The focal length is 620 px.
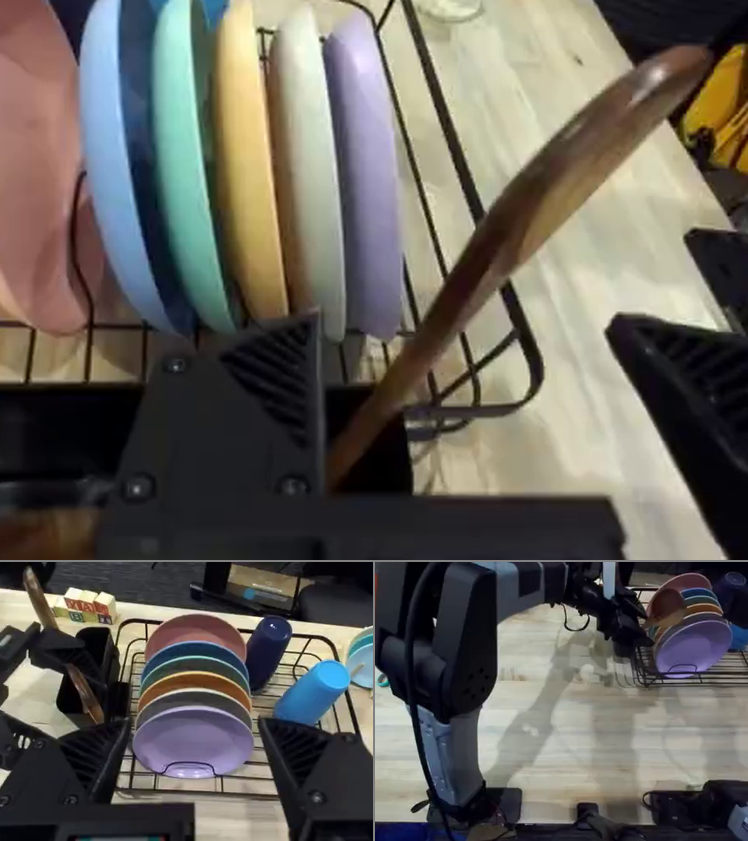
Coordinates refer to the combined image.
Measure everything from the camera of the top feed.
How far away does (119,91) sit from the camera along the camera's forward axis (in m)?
0.221

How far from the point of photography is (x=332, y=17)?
1.936ft

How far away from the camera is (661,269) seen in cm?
51.2

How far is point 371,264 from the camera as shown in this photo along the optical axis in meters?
0.277

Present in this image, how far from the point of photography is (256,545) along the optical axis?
11.2cm

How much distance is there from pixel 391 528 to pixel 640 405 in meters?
0.355

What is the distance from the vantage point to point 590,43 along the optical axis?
0.728m

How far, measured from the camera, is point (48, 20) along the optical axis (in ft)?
1.017

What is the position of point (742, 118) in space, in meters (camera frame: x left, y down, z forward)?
(-1.074, -0.474, 1.904)

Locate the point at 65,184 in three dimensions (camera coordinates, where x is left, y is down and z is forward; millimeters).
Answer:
(178, -55, 346)

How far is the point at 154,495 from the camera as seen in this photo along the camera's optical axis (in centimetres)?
12.0

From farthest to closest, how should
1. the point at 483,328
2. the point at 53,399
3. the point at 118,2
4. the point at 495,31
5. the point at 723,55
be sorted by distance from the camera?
1. the point at 723,55
2. the point at 495,31
3. the point at 483,328
4. the point at 118,2
5. the point at 53,399

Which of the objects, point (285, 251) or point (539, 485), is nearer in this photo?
point (285, 251)

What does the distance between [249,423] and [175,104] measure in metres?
0.142

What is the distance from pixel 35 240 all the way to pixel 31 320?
0.254ft

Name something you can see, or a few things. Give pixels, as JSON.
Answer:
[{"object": "wooden spoon", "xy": [503, 254]}]

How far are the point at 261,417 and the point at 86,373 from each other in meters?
0.215

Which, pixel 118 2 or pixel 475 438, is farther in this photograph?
pixel 475 438
